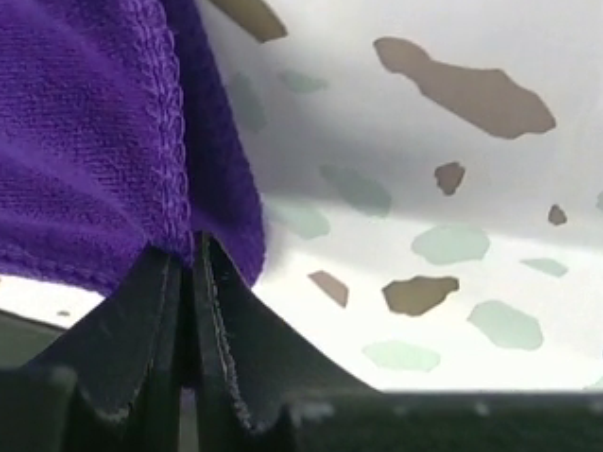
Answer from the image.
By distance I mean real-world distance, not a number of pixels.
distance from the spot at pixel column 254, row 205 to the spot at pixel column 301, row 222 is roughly 0.5 inches
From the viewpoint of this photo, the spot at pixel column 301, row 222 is 6.4 inches away.
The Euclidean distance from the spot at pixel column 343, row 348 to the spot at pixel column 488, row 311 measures 1.7 inches.
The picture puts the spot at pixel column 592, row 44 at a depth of 4.5 inches.
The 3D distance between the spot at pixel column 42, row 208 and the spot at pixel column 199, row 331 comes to 3.5 inches.
